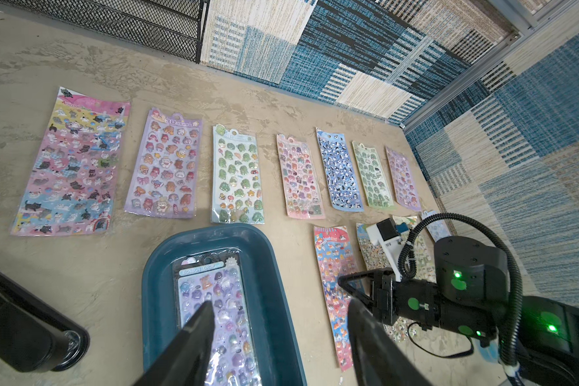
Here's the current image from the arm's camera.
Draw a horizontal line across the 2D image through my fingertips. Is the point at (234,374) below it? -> Yes.
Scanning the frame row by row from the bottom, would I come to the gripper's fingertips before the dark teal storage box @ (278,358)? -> No.
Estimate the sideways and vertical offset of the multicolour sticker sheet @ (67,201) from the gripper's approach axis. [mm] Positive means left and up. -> +286, -63
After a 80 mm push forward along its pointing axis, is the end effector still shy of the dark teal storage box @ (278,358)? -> Yes.
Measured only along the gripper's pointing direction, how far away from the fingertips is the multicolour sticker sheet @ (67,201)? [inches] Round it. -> 7
